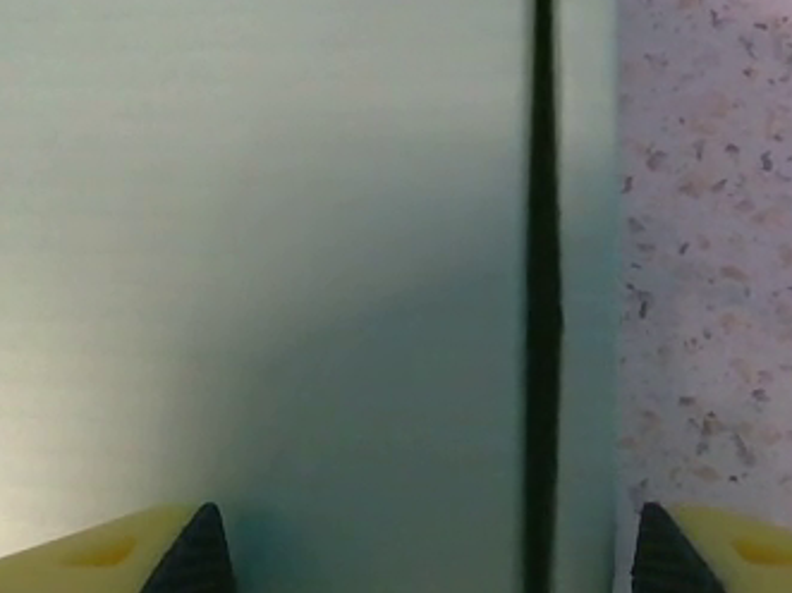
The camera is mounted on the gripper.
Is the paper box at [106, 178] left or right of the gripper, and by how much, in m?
left: 0.035 m

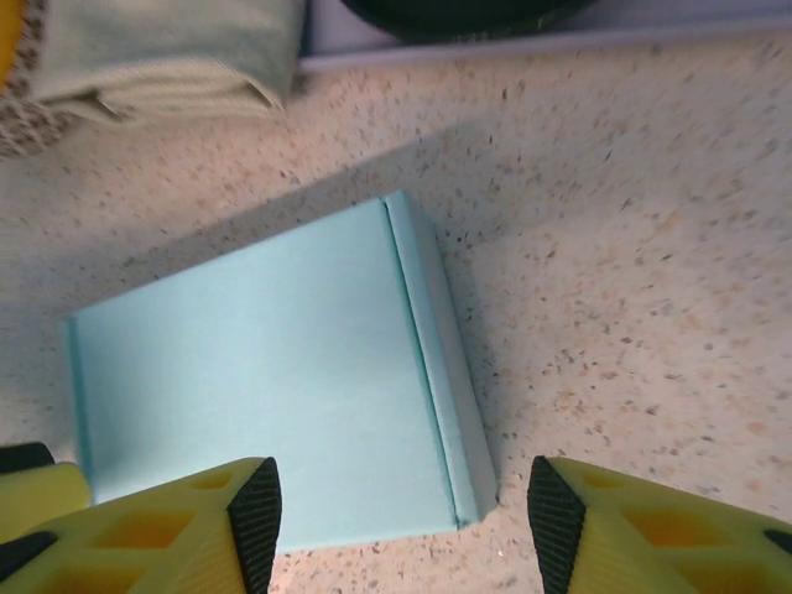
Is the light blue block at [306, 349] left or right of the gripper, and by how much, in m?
left: 0.031 m

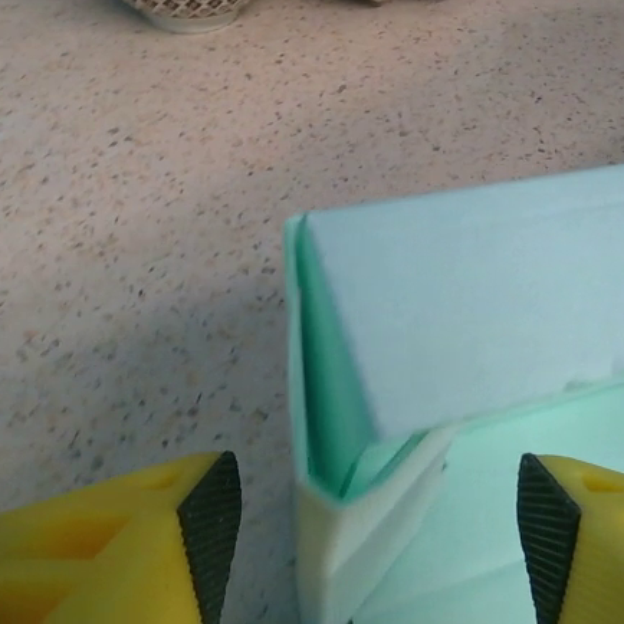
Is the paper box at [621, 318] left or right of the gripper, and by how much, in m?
right: 0.036 m

